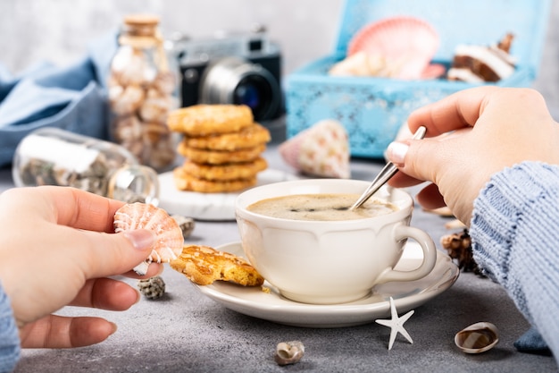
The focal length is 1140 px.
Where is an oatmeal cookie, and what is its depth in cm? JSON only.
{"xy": [215, 267], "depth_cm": 68.3}
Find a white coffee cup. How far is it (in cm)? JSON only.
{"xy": [329, 243], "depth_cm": 65.4}
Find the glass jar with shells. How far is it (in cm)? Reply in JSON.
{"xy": [143, 92], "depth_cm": 102.8}
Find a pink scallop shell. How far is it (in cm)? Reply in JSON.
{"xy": [399, 44], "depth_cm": 118.7}
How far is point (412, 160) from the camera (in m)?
0.689
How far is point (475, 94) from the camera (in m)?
0.708
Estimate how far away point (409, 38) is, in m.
1.184
